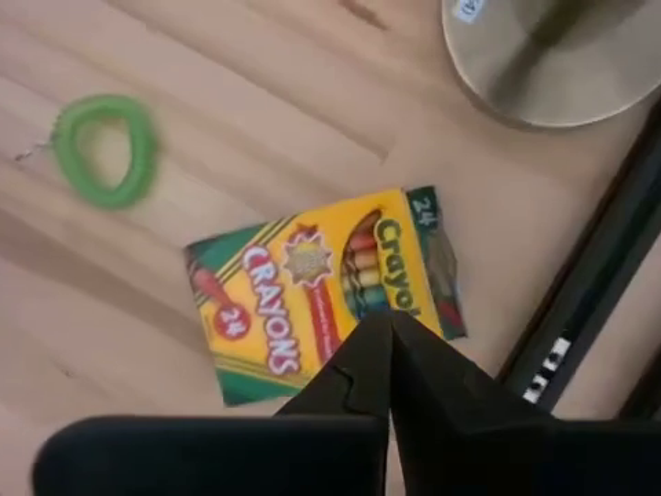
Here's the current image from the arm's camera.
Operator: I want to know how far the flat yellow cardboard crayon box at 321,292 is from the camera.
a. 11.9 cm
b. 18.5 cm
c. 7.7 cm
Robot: b
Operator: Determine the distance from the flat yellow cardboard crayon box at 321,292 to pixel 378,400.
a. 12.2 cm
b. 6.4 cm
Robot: a
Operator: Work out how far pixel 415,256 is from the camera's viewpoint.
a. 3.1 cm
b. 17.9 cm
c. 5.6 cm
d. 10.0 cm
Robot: b
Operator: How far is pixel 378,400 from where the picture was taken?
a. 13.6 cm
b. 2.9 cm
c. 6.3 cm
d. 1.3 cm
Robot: c
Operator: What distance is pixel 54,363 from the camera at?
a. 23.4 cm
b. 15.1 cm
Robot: a
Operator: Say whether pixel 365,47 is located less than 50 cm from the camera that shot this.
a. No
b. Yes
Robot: b
